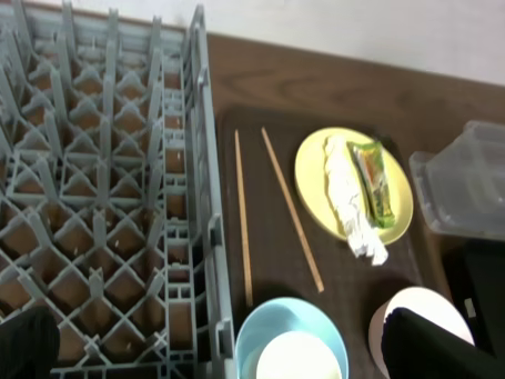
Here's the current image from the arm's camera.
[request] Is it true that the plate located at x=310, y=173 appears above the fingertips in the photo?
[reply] Yes.
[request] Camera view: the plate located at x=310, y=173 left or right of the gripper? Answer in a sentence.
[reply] I'm going with right.
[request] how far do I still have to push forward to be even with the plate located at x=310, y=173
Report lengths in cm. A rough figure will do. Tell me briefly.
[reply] About 40 centimeters, forward only.
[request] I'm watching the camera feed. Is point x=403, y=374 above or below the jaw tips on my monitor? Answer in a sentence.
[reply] Point x=403, y=374 appears below the jaw tips in the image.
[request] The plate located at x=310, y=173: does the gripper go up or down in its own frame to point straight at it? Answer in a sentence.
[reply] Go down.
